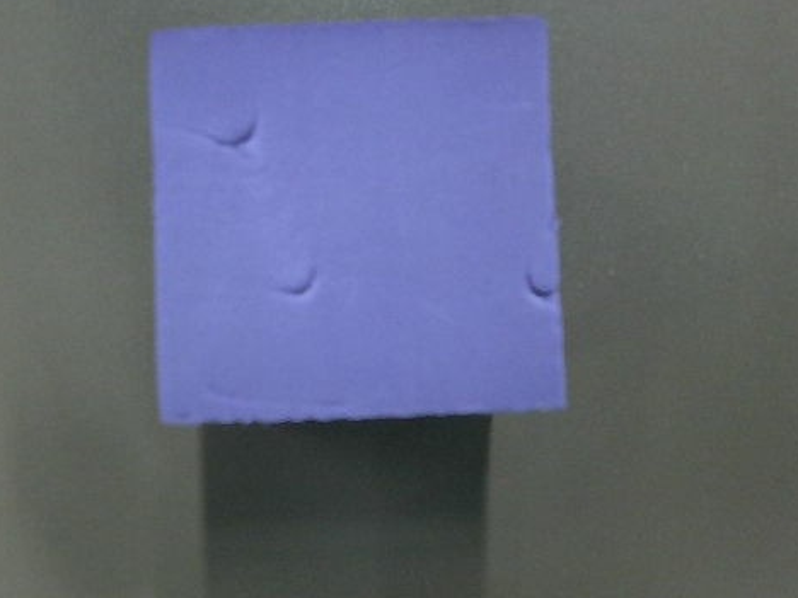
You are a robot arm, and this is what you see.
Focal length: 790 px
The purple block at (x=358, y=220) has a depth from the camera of 11.8 centimeters.
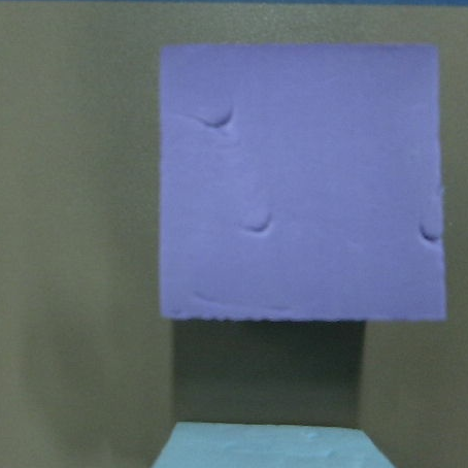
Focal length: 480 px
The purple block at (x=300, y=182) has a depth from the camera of 10.2 centimeters.
